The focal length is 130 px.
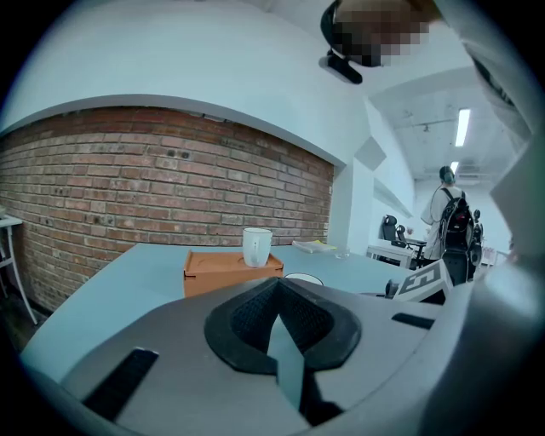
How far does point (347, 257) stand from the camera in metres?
0.67

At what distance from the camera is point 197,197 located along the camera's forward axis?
564mm

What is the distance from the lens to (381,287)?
0.34m

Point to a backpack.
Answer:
(449,224)

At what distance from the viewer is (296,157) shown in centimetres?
82.1

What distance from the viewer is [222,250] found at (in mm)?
588

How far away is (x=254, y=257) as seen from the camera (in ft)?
0.97

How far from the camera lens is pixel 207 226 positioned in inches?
23.58

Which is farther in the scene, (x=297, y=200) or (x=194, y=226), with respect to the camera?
(x=297, y=200)

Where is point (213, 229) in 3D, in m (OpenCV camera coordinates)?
(-0.307, 0.062, 0.614)

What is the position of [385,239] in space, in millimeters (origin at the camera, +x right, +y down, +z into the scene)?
(1727, 350, 1624)

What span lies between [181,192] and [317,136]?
831 millimetres

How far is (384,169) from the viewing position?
50.97 inches

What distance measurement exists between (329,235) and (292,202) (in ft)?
1.49

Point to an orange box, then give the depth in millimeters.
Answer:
(223, 275), 256 millimeters

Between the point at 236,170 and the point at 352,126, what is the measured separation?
992mm

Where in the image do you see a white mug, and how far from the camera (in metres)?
[256,248], 0.288 metres

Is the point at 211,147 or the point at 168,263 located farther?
the point at 211,147

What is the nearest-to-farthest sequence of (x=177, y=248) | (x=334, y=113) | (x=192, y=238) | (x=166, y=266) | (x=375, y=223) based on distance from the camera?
(x=166, y=266) < (x=177, y=248) < (x=192, y=238) < (x=334, y=113) < (x=375, y=223)

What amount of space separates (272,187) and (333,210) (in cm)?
57.1
